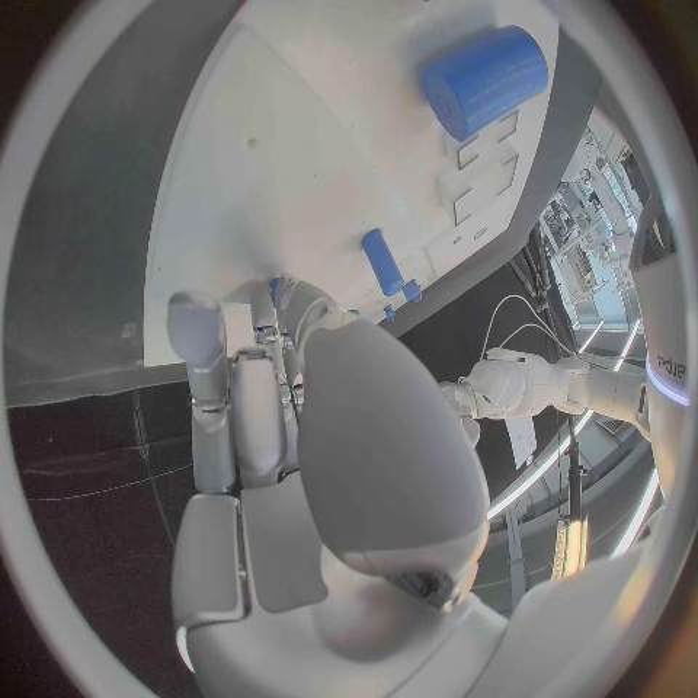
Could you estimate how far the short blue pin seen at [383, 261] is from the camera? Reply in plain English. Roughly 13.0 cm.
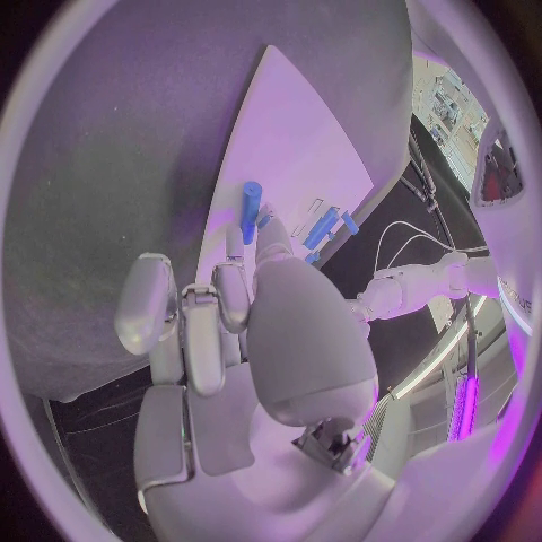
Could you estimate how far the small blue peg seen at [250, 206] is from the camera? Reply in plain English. Roughly 11.2 cm.
